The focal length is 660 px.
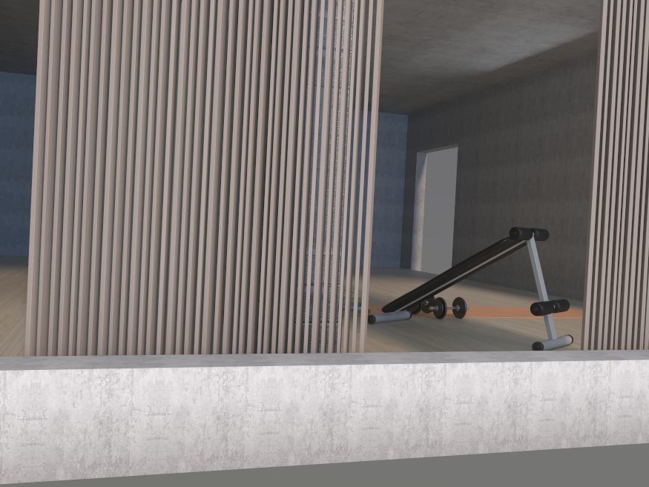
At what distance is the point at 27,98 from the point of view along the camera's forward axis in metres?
9.95

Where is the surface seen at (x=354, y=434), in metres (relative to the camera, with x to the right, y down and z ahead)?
(0.10, 0.61, 2.10)

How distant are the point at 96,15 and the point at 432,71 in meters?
7.03

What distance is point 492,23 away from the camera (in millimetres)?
6460

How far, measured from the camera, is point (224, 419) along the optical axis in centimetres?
197

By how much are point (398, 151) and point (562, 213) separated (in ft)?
15.0

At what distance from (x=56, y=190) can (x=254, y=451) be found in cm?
99

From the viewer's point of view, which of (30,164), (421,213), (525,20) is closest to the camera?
(525,20)

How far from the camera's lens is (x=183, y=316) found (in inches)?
84.5

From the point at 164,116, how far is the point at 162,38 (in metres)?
0.24

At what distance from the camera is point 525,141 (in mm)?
8478

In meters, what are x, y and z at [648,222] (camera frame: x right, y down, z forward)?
(1.31, -0.09, 2.68)

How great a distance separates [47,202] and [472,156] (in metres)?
8.38

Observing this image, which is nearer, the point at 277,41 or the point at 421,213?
the point at 277,41

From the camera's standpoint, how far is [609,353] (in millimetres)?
2548

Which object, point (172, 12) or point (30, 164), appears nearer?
point (172, 12)

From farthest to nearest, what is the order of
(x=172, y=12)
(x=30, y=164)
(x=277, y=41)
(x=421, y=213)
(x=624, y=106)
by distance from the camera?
(x=421, y=213), (x=30, y=164), (x=624, y=106), (x=277, y=41), (x=172, y=12)

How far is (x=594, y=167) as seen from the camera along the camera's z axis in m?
2.60

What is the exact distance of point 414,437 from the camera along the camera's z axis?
7.11 ft

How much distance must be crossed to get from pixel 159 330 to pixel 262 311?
0.34 metres

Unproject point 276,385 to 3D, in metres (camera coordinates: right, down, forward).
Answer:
(-0.15, 0.43, 2.01)

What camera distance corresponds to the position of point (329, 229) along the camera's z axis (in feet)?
7.43
